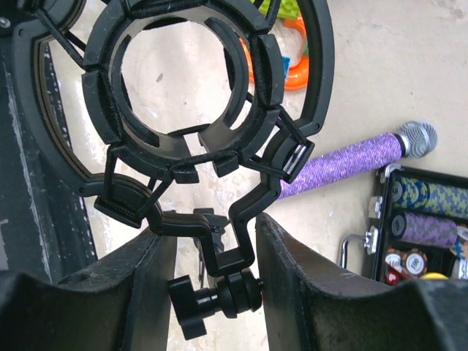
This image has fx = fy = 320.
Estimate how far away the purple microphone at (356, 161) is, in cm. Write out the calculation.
Actual size ≈ 3.8 cm
Edge pixels: (352, 145), (360, 173)
Size in pixels = √((360 − 352)² + (173 − 145)²) = 29 px
Depth = focal length × actual size ÷ size in pixels = 320 × 3.8 ÷ 29 = 41.9 cm
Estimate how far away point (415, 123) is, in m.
0.41
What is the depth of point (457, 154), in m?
0.45
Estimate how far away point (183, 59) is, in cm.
45.1
